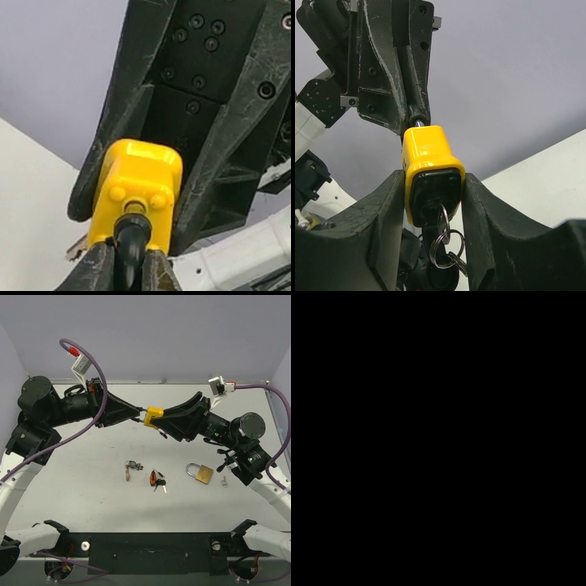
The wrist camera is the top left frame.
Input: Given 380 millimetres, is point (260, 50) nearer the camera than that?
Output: Yep
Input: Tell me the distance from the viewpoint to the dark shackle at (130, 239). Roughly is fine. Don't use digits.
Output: One hundred thirty-nine millimetres
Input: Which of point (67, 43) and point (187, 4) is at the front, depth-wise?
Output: Point (187, 4)
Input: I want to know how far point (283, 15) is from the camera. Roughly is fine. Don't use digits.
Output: Two hundred twenty-six millimetres
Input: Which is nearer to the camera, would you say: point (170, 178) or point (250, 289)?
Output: Point (170, 178)
